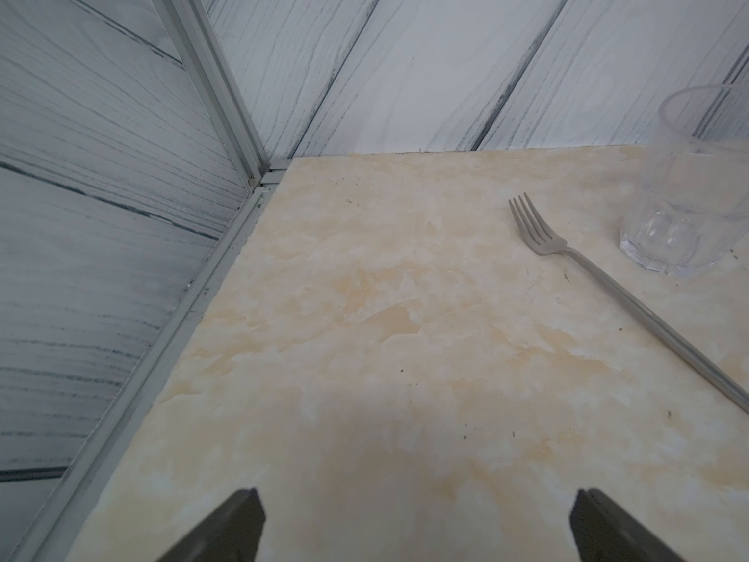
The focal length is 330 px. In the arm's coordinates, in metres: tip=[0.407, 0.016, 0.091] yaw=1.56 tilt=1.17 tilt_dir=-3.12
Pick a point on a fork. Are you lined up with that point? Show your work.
Fork: at (537, 234)
Going straight down, the gripper lands at: (414, 533)
Offset right in the image ≈ 0.104 m
Offset up in the image ≈ 0.185 m
Image right, in the arm's axes = (cos(yaw), sin(yaw)) = (cos(1.56), sin(1.56)) = (0.011, 1.000)
Image up, in the arm's axes = (-sin(yaw), cos(yaw)) = (-1.000, 0.011)
Move = offset right * image right + offset up * image up = 0.104 * (0.011, 1.000) + 0.185 * (-1.000, 0.011) = (-0.184, 0.106) m
Target = tip + move = (0.407, 0.016) + (-0.184, 0.106) = (0.223, 0.122) m
Length of the move = sqrt((-0.184)^2 + 0.106^2) = 0.212 m
Lined up (within 0.02 m)? 0.212 >= 0.02, so no
